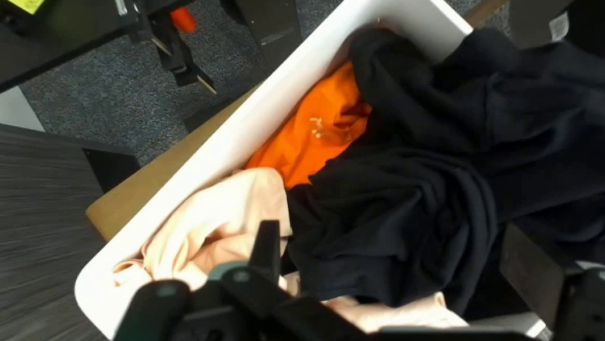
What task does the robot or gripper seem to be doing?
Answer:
It seems to be picking up or sorting clothes in a bin.
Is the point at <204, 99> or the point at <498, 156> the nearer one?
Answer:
The point at <498, 156>
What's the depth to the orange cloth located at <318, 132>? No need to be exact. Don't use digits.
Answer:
Four hundred forty-six millimetres
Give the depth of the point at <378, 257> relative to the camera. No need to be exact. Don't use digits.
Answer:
Three hundred one millimetres
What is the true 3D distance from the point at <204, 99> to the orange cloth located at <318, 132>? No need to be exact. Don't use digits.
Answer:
Eight hundred twenty millimetres
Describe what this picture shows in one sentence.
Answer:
A white bin holding black, orange and pale peach fabric is seen from above, with dark gripper parts at the bottom edge and a grey carpeted floor beyond.
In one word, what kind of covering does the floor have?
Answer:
Carpet
